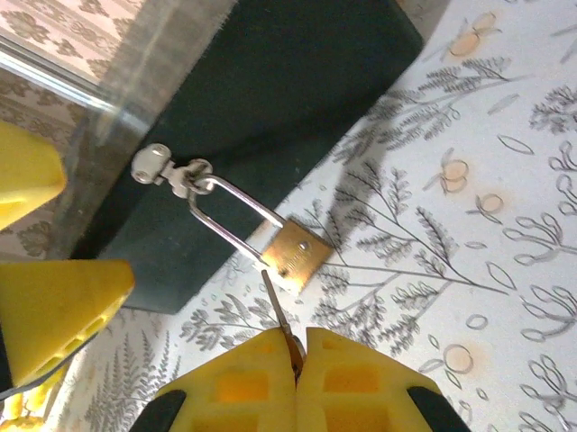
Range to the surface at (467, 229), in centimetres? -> 12.8 cm
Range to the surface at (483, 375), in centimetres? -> 11.0 cm
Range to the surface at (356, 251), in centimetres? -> 15.9 cm
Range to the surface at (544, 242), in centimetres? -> 11.0 cm
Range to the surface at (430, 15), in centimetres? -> 17.2 cm
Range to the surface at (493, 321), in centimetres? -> 11.3 cm
